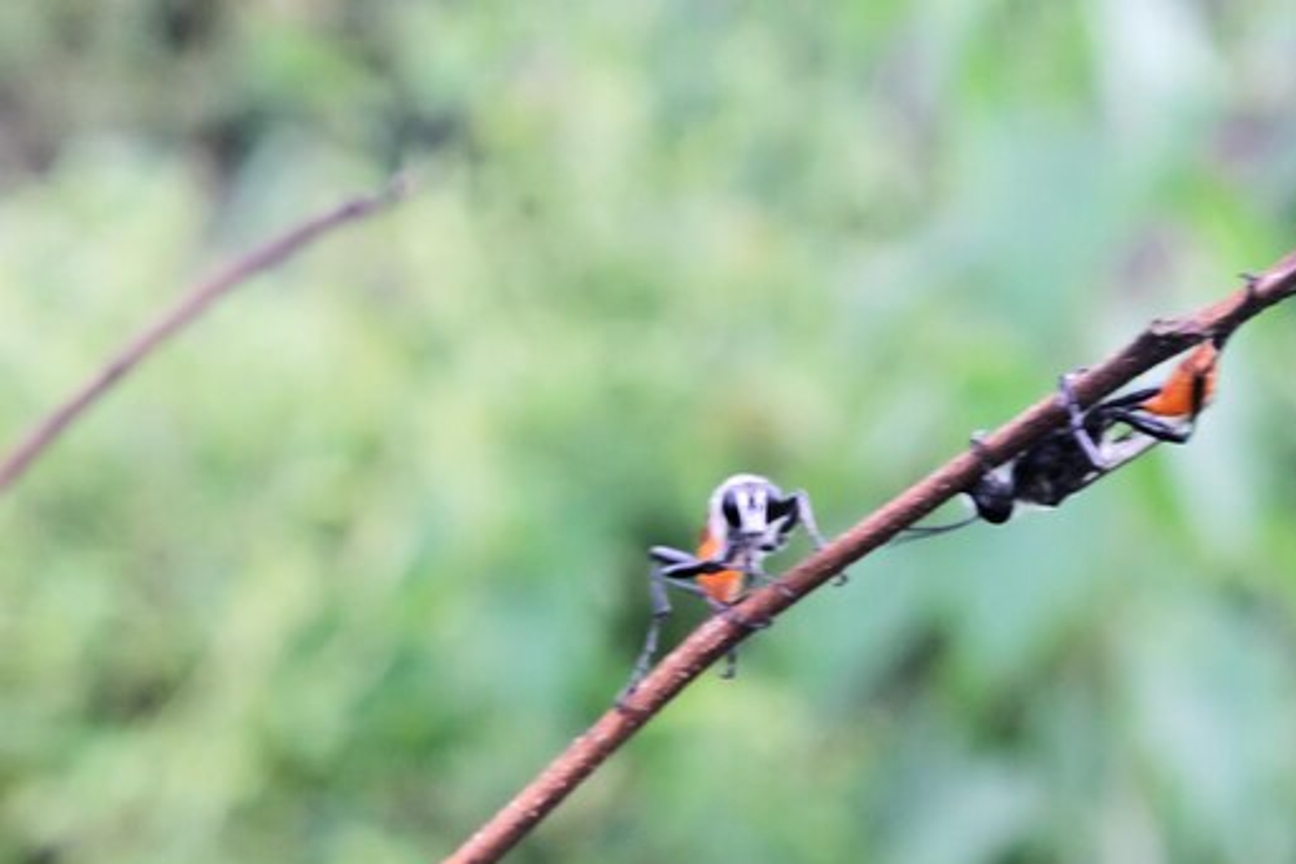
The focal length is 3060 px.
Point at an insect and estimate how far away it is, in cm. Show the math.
Location: (1092, 443)
Opposite edges: (903, 539), (1216, 372)
Span in pixels = √((1216 - 903)² + (539 - 372)²) = 355 px
Real span ≈ 1.7 cm
Depth = focal length × real span / span in pixels = 3060 × 1.7 / 355 = 14.7 cm
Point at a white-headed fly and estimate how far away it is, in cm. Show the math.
Location: (726, 554)
Opposite edges: (617, 703), (786, 491)
Span in pixels = √((786 - 617)² + (703 - 491)²) = 271 px
Real span ≈ 1.4 cm
Depth = focal length × real span / span in pixels = 3060 × 1.4 / 271 = 15.8 cm
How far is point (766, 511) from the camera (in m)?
0.160
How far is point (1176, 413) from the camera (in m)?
0.141
